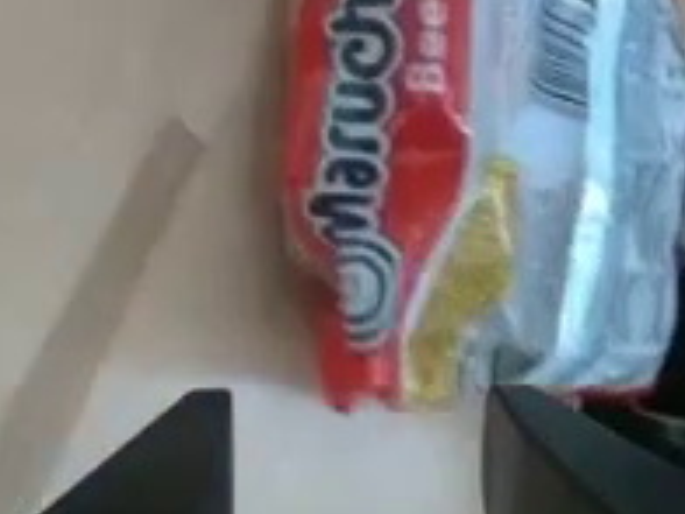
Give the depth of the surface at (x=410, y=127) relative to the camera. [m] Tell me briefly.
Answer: In this image, the depth of the surface at (x=410, y=127) is roughly 0.159 metres.
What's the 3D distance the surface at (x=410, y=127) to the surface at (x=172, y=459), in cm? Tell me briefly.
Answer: The surface at (x=410, y=127) and the surface at (x=172, y=459) sit about 8.2 centimetres from each other.
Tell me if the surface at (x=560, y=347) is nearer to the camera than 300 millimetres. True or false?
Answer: True
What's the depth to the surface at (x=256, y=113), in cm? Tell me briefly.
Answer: The camera is separated from the surface at (x=256, y=113) by 17.4 centimetres.
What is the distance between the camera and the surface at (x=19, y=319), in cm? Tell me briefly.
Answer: From the viewpoint of this photo, the surface at (x=19, y=319) is 14.1 centimetres away.
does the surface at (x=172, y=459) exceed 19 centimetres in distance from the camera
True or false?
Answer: False
